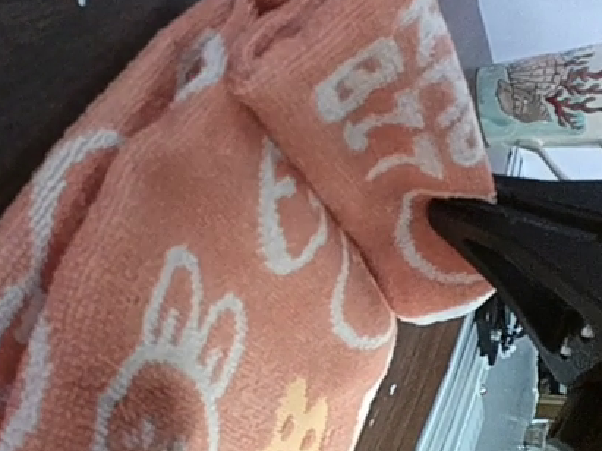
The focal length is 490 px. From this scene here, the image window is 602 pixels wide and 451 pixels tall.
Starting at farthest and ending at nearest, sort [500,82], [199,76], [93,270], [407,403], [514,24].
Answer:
[514,24]
[500,82]
[407,403]
[199,76]
[93,270]

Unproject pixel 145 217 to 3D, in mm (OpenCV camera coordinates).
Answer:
(-31, -2, 95)

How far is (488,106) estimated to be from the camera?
0.39m

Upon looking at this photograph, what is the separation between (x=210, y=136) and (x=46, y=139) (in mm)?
36

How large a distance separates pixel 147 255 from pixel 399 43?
7.3 cm

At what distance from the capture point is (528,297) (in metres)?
0.15

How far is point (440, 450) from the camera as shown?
1.015ft

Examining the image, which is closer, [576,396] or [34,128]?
[34,128]

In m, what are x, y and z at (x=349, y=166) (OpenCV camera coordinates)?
(0.013, -0.016, 0.130)

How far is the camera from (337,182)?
13.4 centimetres

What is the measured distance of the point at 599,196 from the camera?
0.404ft

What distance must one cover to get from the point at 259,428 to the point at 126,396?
0.05m

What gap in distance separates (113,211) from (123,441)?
0.147 ft

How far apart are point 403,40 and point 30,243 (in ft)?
0.30

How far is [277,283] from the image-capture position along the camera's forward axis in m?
0.13

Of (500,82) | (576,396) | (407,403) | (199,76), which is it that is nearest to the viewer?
(199,76)

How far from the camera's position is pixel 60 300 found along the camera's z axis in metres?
0.08

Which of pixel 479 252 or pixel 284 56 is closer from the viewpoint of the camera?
pixel 284 56

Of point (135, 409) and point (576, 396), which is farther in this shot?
point (576, 396)

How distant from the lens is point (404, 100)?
11.8 centimetres

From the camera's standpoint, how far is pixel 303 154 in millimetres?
124

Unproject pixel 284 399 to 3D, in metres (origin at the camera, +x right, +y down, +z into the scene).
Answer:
(-0.004, 0.050, 0.136)

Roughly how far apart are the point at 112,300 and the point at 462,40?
37.1cm
